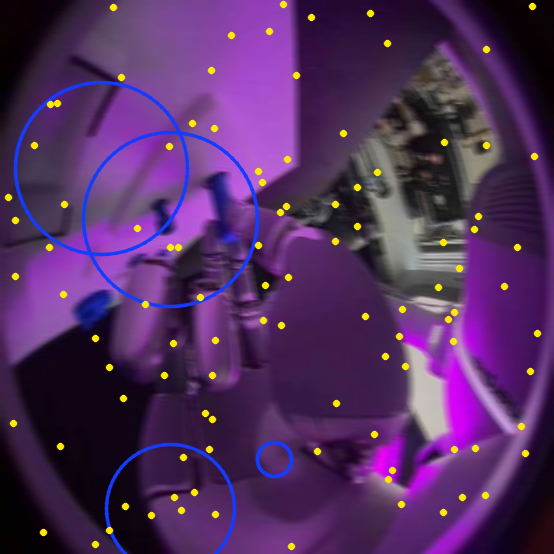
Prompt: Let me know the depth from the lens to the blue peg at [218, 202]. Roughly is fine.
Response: Roughly 11 cm

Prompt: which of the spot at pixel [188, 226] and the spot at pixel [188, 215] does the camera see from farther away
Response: The spot at pixel [188, 226]

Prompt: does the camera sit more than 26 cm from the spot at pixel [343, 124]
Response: Nope

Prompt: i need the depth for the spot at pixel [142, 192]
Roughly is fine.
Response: Roughly 7 cm

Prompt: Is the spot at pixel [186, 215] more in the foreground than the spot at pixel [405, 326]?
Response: Yep

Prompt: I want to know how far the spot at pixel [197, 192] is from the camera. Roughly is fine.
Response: Roughly 12 cm

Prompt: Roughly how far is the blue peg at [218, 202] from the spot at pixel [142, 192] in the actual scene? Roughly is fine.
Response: Roughly 6 cm

